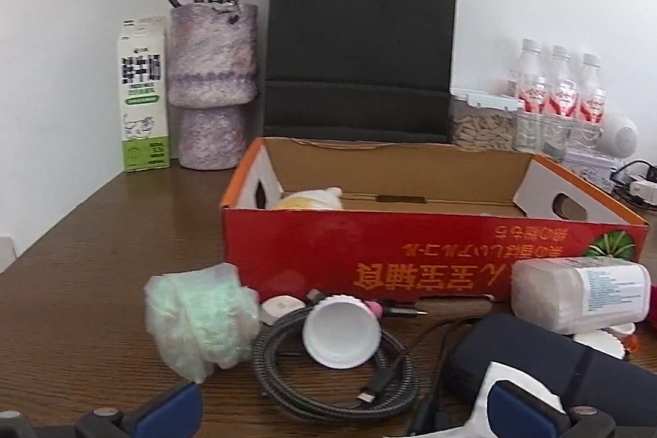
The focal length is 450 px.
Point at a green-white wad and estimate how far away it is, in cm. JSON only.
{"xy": [199, 318], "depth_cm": 21.2}
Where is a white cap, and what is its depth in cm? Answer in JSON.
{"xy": [340, 338], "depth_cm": 25.0}
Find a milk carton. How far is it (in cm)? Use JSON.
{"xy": [143, 103], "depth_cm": 57.5}
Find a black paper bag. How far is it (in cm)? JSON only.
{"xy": [360, 45], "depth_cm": 54.9}
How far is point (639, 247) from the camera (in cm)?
31.2
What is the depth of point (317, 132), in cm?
60.0
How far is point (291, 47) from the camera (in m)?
0.547
